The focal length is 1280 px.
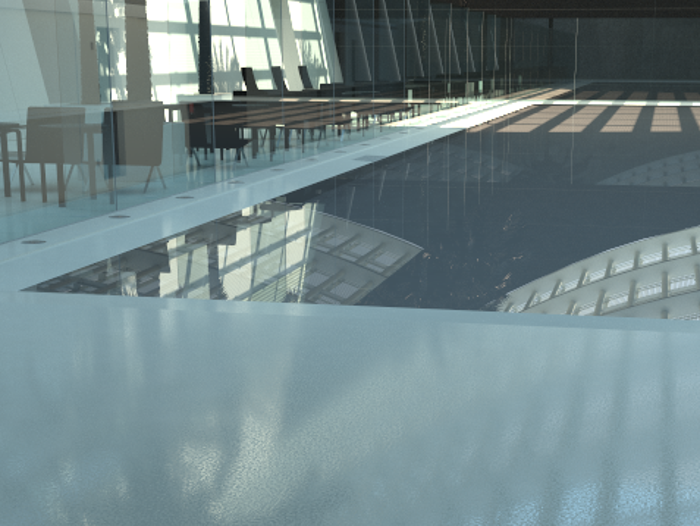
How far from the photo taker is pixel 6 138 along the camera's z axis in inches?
408

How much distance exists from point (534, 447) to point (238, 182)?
1069 cm

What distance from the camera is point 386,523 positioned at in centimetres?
406

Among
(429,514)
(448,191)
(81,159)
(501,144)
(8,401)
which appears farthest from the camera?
(501,144)

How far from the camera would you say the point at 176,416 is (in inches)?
210

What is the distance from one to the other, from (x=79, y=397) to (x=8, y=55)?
5446 millimetres

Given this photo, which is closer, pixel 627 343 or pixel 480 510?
pixel 480 510

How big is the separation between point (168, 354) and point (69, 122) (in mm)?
5497

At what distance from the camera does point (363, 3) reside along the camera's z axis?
22.3 m

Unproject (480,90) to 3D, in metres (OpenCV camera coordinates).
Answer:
(3.71, -4.83, 36.75)

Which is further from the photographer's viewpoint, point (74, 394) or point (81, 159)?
point (81, 159)

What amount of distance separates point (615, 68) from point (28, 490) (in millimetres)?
40127

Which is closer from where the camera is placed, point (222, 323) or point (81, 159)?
point (222, 323)

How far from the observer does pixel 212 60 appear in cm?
1499

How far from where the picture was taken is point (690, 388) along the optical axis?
5.74 metres

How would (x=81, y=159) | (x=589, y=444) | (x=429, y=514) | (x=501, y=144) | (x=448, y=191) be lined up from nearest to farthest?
(x=429, y=514) → (x=589, y=444) → (x=81, y=159) → (x=448, y=191) → (x=501, y=144)

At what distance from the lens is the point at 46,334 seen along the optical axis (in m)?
6.95

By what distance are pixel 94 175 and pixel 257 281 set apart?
3.68m

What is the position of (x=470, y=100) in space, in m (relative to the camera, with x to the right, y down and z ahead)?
(3.25, -4.32, 34.90)

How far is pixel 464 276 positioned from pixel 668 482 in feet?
15.2

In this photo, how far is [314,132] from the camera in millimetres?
19446

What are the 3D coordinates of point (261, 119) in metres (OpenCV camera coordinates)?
(-1.13, -1.83, 16.88)

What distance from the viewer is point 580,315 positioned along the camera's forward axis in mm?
7646
